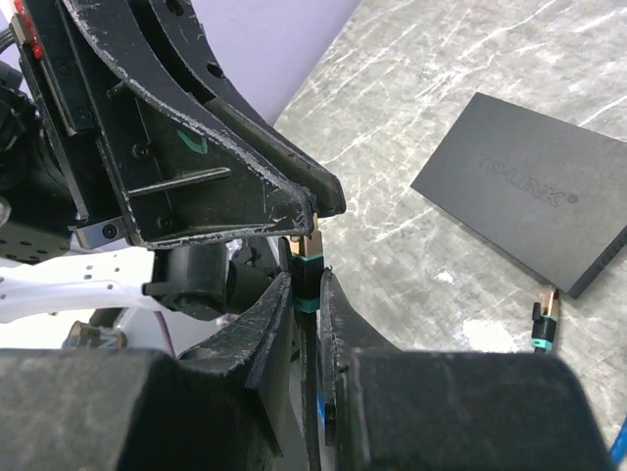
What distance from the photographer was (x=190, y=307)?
389 millimetres

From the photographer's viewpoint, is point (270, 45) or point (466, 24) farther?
point (270, 45)

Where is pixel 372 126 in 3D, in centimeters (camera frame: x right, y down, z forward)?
(6.1, -12.5, 45.1)

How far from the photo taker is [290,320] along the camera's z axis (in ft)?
0.32

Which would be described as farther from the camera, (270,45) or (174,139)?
(270,45)

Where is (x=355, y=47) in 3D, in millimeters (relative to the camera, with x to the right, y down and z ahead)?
(47, -251, 520)

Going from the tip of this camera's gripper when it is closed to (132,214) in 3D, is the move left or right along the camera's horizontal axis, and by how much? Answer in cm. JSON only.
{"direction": "left", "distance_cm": 6.9}

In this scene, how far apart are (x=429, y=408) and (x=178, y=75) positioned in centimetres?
15.5

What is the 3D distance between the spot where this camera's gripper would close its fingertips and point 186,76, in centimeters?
9.2

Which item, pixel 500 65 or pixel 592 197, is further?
pixel 500 65

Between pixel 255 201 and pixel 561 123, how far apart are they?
25.2 cm

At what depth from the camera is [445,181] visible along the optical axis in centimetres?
33.2

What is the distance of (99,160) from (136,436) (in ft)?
0.52

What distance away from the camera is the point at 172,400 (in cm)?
3.3

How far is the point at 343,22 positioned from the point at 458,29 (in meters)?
0.25

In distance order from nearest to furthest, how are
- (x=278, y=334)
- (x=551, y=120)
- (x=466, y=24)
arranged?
(x=278, y=334) < (x=551, y=120) < (x=466, y=24)

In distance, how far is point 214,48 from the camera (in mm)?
552

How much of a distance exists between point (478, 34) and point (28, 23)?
0.38 m

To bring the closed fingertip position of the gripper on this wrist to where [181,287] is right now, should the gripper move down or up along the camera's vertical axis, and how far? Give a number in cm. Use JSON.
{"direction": "down", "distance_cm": 3.4}

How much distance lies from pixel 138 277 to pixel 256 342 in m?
0.35

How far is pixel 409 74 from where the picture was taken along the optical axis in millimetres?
432

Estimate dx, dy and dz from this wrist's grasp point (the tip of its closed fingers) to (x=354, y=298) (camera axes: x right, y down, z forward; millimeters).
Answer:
(40, 49, 249)

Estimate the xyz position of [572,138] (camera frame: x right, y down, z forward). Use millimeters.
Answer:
(176, -66, 267)

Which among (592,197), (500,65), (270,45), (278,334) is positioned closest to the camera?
(278,334)

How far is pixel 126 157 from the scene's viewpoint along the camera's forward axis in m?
0.15

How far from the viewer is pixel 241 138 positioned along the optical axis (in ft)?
0.46

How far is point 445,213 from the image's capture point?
13.80 inches
